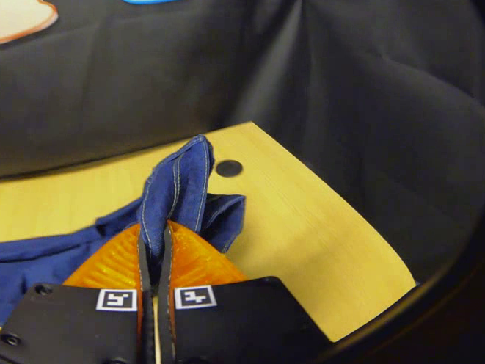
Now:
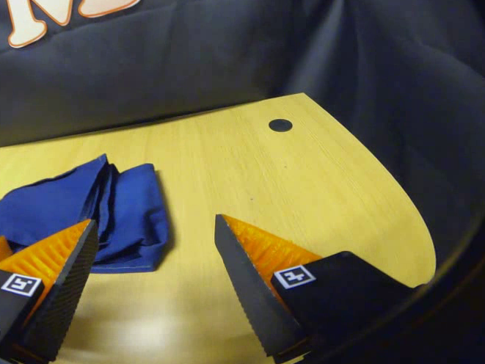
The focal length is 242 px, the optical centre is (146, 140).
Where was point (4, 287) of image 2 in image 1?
on the gripper
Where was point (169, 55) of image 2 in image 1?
[89, 87]
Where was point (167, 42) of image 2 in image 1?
[86, 72]
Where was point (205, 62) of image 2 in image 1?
[133, 95]
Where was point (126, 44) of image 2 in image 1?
[38, 75]
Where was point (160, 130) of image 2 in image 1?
[83, 176]
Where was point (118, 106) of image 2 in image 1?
[34, 149]
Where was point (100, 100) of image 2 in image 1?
[14, 142]
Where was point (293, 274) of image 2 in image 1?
on the gripper
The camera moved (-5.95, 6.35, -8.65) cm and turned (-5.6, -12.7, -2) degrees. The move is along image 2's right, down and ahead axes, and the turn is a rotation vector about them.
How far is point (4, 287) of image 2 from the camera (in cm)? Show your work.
Match in image 1: it moves with the camera, so can't triangulate
Estimated depth ~ 6.0 cm
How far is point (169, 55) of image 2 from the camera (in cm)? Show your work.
Match in image 1: (89, 87)
Lens distortion: too large to triangulate
Estimated depth ~ 53.5 cm
